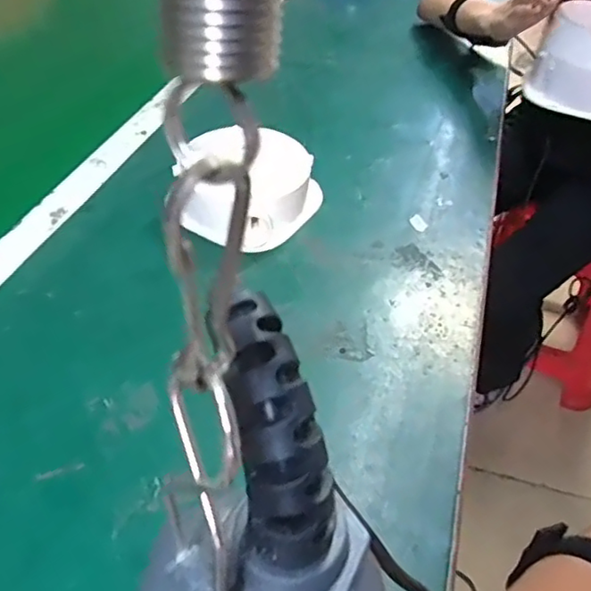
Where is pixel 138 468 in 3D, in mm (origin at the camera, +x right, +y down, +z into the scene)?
(-102, 112, 424)

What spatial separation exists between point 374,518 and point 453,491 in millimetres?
57

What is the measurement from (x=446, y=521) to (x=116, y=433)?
0.749 ft

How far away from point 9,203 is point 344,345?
74.2 centimetres

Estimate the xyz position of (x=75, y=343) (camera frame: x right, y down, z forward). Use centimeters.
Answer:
(-16.9, 3.6, 49.5)

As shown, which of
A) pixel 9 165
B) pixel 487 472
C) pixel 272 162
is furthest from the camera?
pixel 487 472

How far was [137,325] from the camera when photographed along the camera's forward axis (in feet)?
1.681

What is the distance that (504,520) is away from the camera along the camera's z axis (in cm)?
118.0

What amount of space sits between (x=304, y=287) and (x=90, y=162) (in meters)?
0.295

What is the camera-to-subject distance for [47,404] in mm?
455

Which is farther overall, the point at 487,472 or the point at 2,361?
the point at 487,472

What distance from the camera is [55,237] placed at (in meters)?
0.571

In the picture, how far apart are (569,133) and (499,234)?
30.0 cm

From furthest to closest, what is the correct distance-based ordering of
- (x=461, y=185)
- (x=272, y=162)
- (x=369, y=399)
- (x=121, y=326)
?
(x=461, y=185) > (x=272, y=162) > (x=121, y=326) > (x=369, y=399)

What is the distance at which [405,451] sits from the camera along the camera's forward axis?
0.434 metres

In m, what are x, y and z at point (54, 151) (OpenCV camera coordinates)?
(-0.401, -0.242, 1.038)

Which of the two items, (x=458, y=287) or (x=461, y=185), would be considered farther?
(x=461, y=185)

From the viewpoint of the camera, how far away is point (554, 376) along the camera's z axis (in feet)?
4.308

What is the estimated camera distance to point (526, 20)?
689 mm

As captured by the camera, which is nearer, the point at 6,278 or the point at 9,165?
the point at 6,278

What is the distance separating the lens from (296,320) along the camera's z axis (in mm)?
501

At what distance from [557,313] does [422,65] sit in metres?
0.765

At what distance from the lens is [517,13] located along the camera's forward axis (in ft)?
2.249
